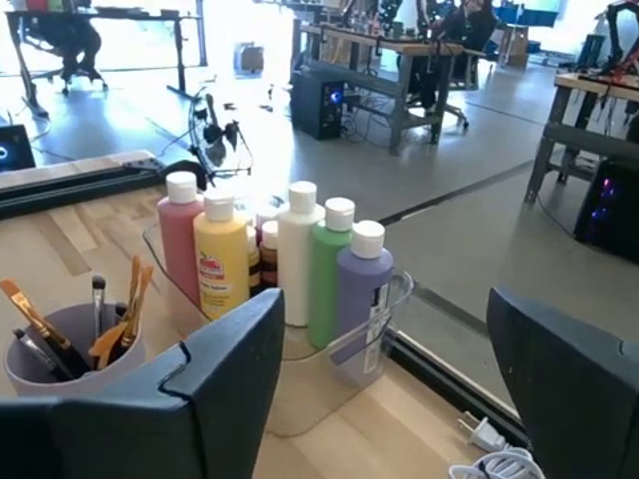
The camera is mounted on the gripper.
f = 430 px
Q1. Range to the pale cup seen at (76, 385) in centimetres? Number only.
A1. 26.8

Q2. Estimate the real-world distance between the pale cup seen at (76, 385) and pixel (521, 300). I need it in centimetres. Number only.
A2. 26.7

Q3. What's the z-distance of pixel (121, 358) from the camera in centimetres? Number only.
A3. 28.3

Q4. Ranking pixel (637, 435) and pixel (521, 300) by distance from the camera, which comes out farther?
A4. pixel (521, 300)

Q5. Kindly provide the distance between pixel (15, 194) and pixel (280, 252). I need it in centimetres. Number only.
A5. 51.5

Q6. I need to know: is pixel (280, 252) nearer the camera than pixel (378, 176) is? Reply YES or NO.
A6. YES

